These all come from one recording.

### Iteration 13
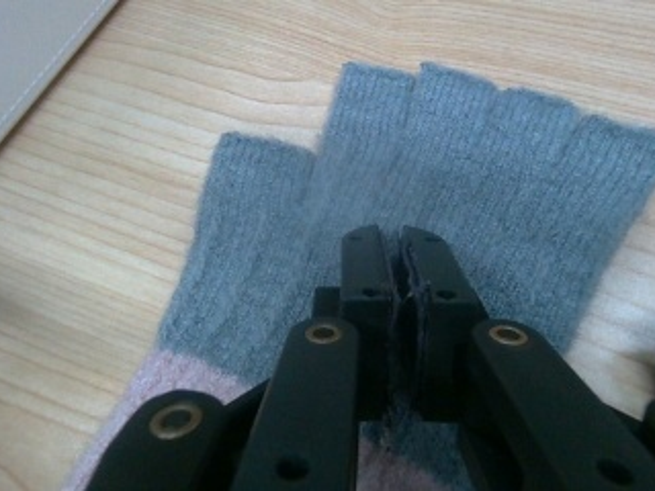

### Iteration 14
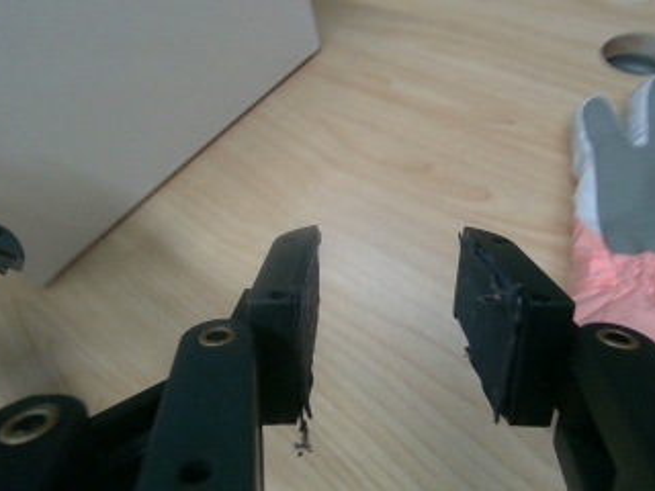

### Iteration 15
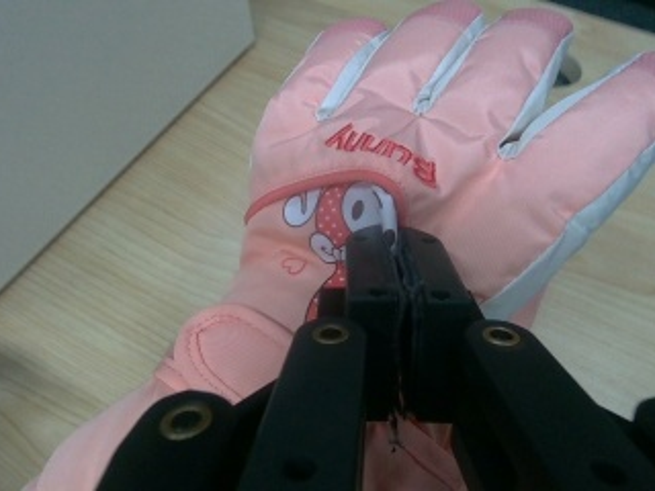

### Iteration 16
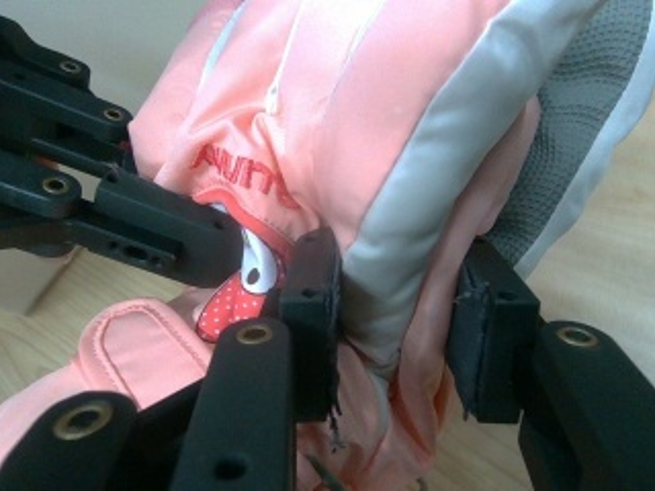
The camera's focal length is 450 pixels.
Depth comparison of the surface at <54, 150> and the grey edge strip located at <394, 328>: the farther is the surface at <54, 150>.
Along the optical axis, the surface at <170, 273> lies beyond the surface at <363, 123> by 3.3 centimetres.
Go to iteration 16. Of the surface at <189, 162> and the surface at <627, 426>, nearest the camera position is the surface at <627, 426>.
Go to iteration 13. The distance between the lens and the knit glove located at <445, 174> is 10.4 centimetres.
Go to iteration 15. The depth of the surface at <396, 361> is 8.2 centimetres.
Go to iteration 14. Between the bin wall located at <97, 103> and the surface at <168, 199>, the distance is 7.6 centimetres.
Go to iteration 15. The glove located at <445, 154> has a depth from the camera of 11.6 centimetres.
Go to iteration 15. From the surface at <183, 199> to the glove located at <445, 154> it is 21.1 centimetres.
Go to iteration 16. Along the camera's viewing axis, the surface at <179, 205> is 11.2 centimetres out.
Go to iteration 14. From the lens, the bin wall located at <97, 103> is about 25.9 centimetres away.
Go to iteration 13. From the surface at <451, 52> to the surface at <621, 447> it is 13.6 centimetres.
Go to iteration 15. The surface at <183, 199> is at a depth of 28.8 centimetres.
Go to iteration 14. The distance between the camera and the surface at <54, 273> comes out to 28.9 centimetres.
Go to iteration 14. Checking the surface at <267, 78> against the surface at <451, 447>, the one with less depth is the surface at <451, 447>.
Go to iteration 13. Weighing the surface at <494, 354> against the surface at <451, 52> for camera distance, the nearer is the surface at <494, 354>.
